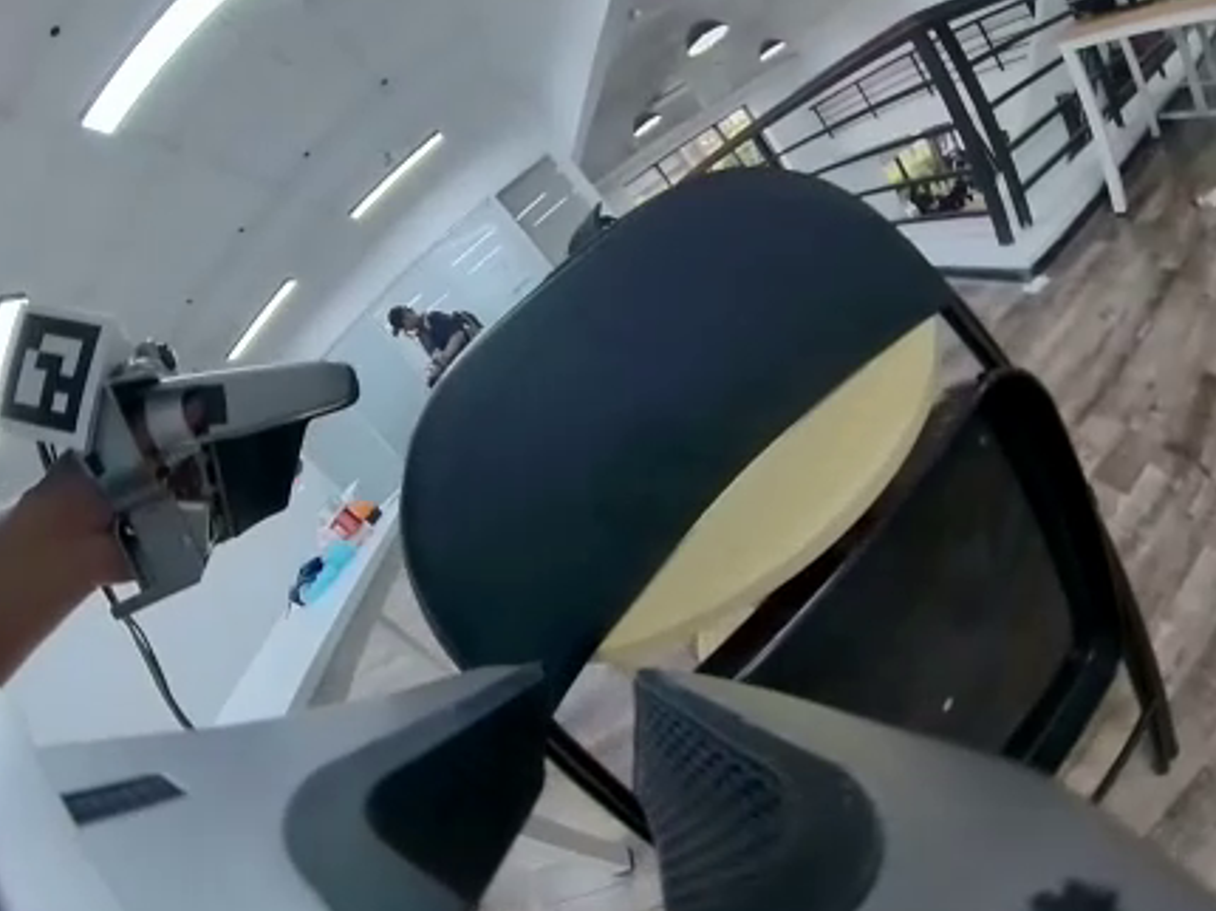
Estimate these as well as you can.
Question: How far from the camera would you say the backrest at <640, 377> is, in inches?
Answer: approximately 10.4 in

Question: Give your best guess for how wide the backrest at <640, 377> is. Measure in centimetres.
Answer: approximately 17.5 cm

